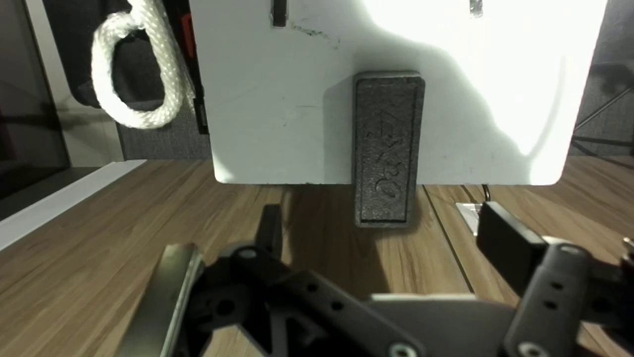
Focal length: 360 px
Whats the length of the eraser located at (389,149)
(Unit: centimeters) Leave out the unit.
12.5
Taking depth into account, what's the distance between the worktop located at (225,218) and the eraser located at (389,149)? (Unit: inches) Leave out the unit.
25.1
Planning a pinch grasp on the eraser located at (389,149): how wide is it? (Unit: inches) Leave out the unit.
2.0
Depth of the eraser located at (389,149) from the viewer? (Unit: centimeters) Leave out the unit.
28.1
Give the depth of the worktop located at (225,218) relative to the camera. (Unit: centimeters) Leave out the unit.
84.9
